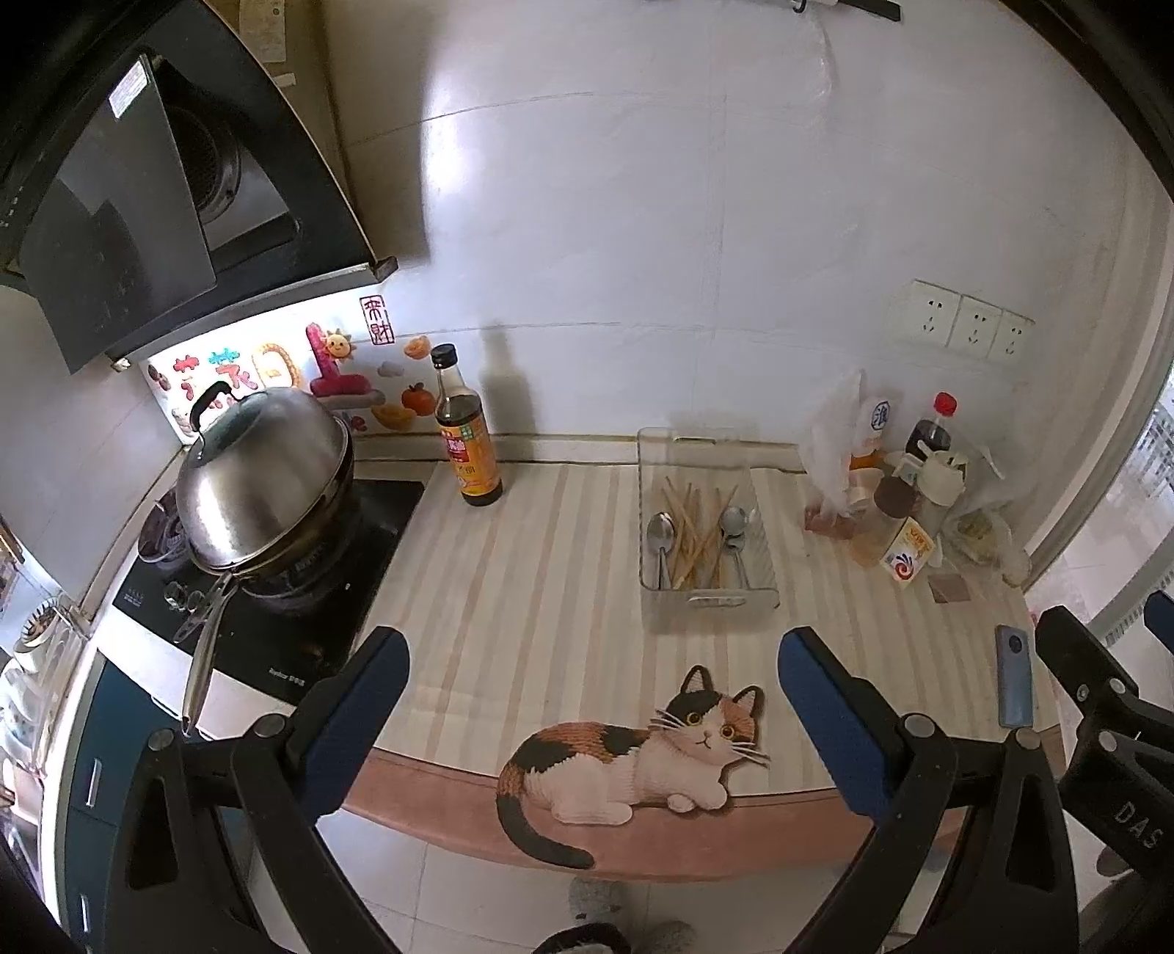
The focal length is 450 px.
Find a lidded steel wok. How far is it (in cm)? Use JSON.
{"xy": [265, 483], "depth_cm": 42.5}
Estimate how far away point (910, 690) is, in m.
0.41
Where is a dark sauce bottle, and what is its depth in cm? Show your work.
Position in the image: (465, 434)
Edge pixels: (439, 431), (485, 419)
Apparent span = √((485 - 439)² + (431 - 419)²) = 48 px
Actual span ≈ 6.3 cm
Distance = focal length · actual span / apparent span = 450 · 6.3 / 48 = 59.1 cm
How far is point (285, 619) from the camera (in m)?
0.52
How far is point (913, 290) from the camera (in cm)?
42.9
